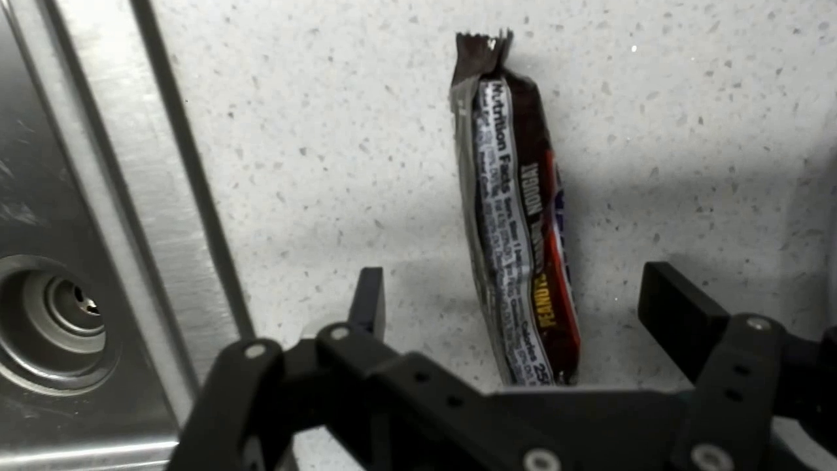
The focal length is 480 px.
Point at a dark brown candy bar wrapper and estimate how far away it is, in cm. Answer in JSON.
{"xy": [510, 182], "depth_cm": 14.3}
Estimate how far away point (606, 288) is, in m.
0.18
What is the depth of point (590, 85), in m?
0.16
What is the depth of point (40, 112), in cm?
29.8
